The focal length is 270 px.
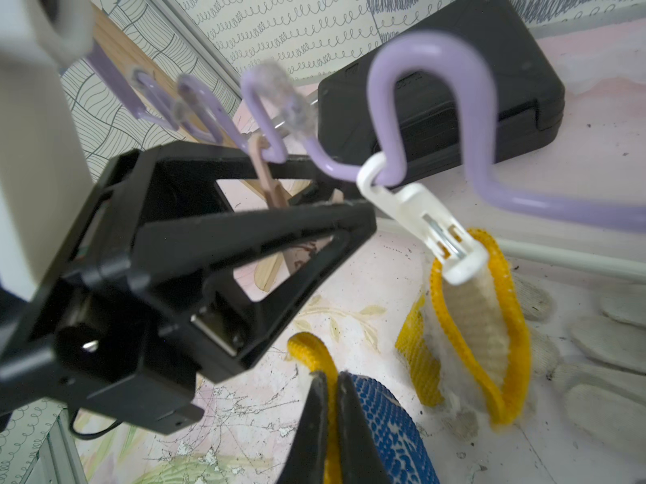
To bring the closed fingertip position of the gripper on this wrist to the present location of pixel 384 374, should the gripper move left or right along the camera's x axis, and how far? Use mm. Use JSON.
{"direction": "right", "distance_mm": 56}

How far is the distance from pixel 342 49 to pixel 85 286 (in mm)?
514

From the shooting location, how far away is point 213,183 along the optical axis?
0.411ft

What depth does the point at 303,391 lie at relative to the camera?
290mm

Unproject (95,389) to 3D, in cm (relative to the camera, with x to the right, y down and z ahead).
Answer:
(-6.1, 3.7, 7.5)

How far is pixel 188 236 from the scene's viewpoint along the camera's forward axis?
8.2 centimetres

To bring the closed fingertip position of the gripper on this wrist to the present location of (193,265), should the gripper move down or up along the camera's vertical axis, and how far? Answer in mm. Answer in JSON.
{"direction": "up", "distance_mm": 43}

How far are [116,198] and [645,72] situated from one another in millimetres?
409

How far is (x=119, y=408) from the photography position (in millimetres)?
84

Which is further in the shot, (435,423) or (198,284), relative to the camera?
(435,423)

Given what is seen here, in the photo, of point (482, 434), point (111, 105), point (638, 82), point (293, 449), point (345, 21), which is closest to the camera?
point (293, 449)

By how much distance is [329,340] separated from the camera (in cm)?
29.5

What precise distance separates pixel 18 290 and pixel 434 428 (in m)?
0.260

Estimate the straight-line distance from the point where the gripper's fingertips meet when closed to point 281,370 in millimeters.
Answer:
239

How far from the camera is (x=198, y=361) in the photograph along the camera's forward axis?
100 mm

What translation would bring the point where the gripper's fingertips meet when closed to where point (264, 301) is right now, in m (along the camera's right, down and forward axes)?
(-0.027, -0.025, 0.020)

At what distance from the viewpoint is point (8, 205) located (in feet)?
0.244

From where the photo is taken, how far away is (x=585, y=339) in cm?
19.3

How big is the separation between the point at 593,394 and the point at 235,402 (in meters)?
0.334

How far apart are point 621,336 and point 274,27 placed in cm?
59.4

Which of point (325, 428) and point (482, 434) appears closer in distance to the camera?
point (325, 428)

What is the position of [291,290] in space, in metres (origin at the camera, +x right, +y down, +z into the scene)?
(-0.013, 0.019, 0.114)

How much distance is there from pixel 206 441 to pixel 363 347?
0.740ft

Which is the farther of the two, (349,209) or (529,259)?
(529,259)

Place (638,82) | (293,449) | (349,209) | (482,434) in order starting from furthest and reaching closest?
(638,82), (482,434), (349,209), (293,449)

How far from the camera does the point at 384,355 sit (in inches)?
10.21

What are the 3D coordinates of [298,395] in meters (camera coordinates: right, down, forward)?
(-0.025, 0.151, 0.291)
